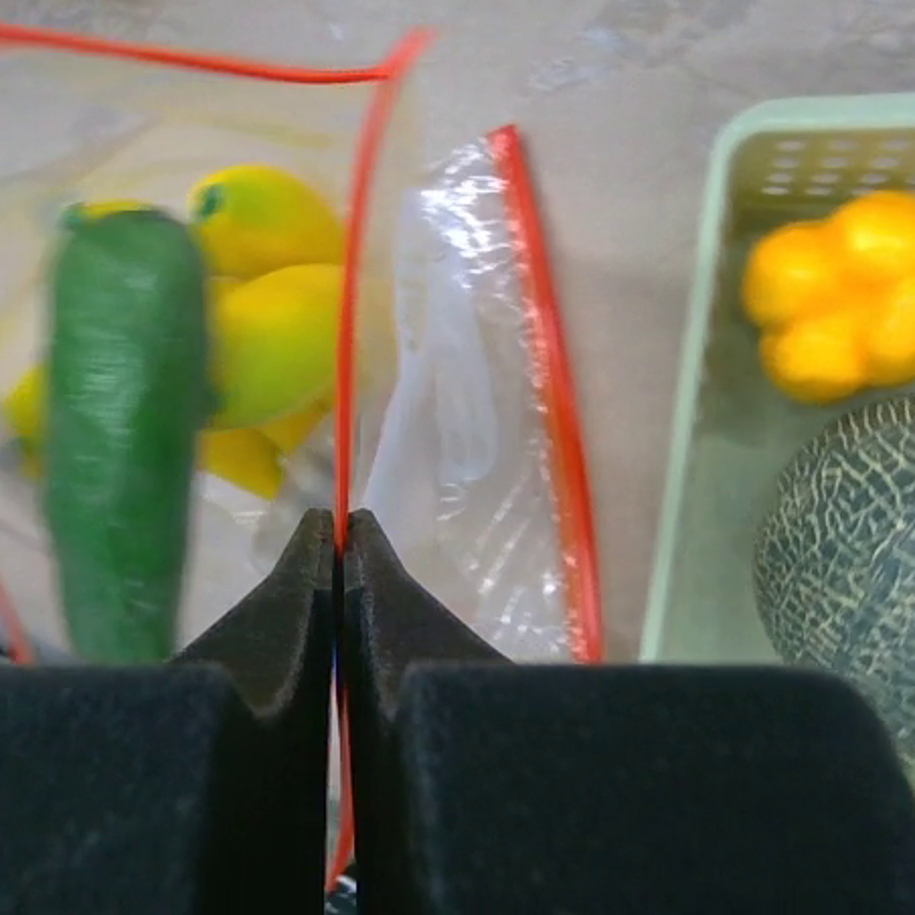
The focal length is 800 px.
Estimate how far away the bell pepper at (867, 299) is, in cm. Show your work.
Real size ≈ 5.8 cm
Endpoints: (838, 210), (894, 383)
Size in pixels = sqrt((894 - 838)^2 + (383 - 210)^2) = 182 px
Depth = focal length * real size / size in pixels = 800 * 5.8 / 182 = 25.5 cm
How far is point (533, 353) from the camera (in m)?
0.37
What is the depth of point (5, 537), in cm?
49.9
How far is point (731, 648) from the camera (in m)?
0.34
